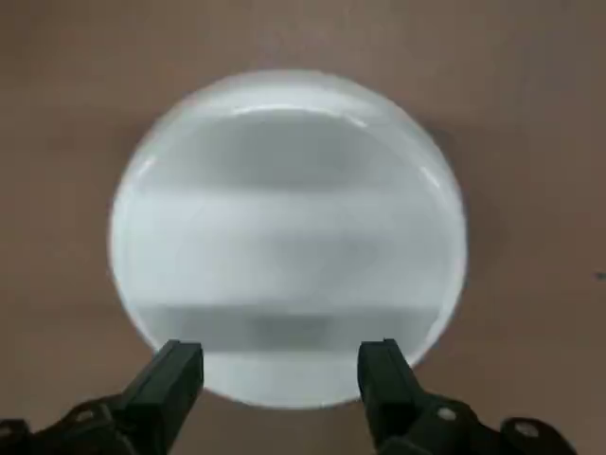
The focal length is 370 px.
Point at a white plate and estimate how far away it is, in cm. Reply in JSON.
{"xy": [290, 237], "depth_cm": 16.4}
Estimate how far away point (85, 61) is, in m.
0.169
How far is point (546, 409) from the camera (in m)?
0.222
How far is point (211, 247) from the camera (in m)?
0.167
